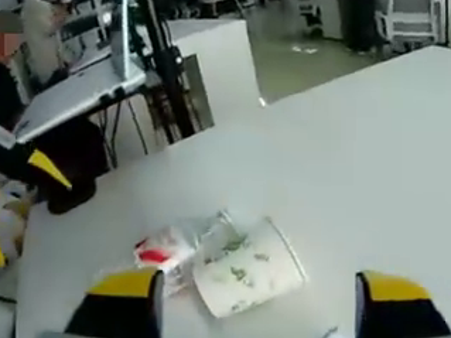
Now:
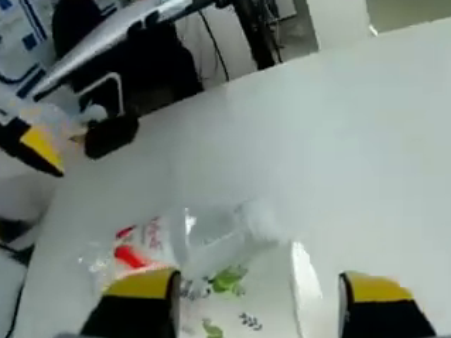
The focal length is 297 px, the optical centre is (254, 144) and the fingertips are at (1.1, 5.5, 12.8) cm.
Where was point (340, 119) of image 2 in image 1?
[267, 163]
